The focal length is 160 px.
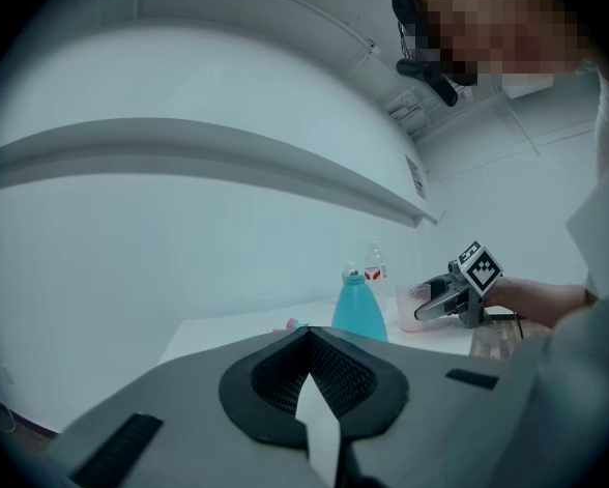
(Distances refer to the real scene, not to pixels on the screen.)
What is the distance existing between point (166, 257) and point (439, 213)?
119.66 inches

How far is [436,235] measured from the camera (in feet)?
6.331

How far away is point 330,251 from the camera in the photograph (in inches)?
35.38

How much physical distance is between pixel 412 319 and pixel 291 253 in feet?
1.925

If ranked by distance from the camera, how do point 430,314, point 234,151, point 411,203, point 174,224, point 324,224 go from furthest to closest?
point 411,203, point 324,224, point 234,151, point 174,224, point 430,314

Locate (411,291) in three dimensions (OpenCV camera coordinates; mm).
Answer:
(217, 95, 271)

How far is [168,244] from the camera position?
492 mm

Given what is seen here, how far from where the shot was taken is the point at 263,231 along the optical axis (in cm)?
71.0

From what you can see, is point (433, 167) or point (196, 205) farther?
point (433, 167)

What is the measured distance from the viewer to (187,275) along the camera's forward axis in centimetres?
51.3

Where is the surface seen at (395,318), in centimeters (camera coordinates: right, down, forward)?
(25.1, 20.5, 36.9)

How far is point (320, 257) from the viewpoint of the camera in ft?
2.792

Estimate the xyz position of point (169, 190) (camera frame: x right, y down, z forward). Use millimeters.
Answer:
(-562, -230, 518)

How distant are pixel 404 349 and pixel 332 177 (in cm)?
103.7

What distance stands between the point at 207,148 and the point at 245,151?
0.187 metres

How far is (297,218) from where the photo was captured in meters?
0.819

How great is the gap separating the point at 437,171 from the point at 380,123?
4.553 feet

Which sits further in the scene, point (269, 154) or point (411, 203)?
point (411, 203)

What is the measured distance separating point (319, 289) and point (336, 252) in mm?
248

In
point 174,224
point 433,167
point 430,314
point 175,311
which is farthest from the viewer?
point 433,167

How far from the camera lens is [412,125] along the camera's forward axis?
1.931 metres

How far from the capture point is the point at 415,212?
1.592 m

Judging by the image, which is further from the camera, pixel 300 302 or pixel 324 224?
pixel 324 224
